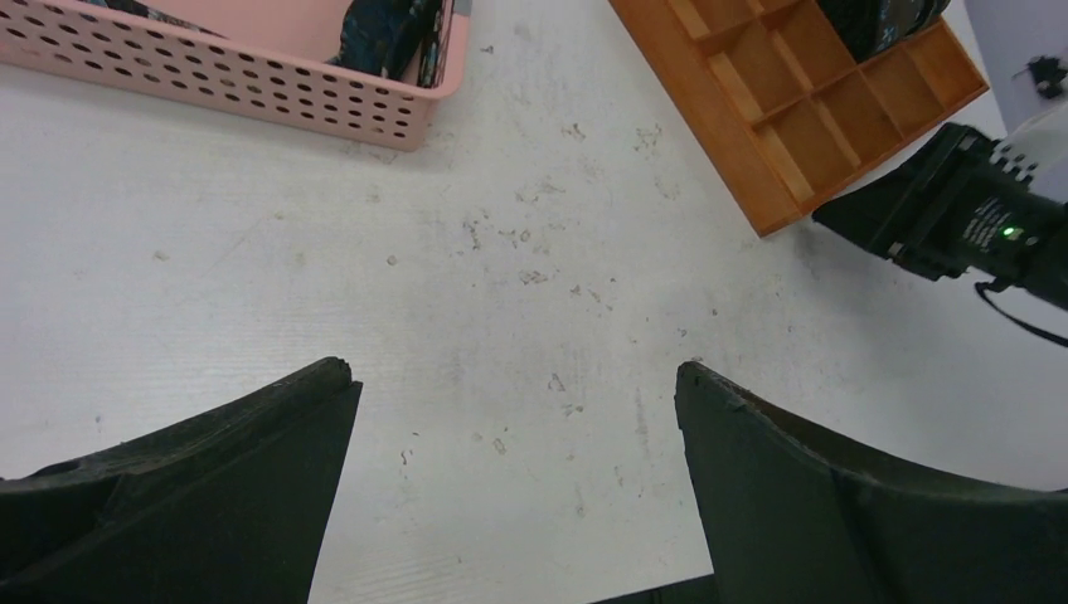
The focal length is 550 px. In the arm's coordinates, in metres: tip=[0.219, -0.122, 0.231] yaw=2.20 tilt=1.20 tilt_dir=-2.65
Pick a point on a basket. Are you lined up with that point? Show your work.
Basket: at (79, 40)
Going straight down, the gripper lands at: (410, 428)
Error right in the picture ≈ -0.202 m
Error up in the picture ≈ 0.197 m
Picture right, in the arm's axes = (cos(yaw), sin(yaw)) = (cos(2.20), sin(2.20)) = (-0.589, 0.808)
Picture up, in the arm's axes = (-sin(yaw), cos(yaw)) = (-0.808, -0.589)
Move = error right × picture right + error up × picture up = -0.202 × (-0.589, 0.808) + 0.197 × (-0.808, -0.589) = (-0.040, -0.279) m
New position = tip + move = (0.219, -0.122) + (-0.040, -0.279) = (0.179, -0.401) m
Distance to move = √((-0.040)² + (-0.279)²) = 0.282 m
Lined up (within 0.02 m)? 0.282 ≥ 0.02, so no
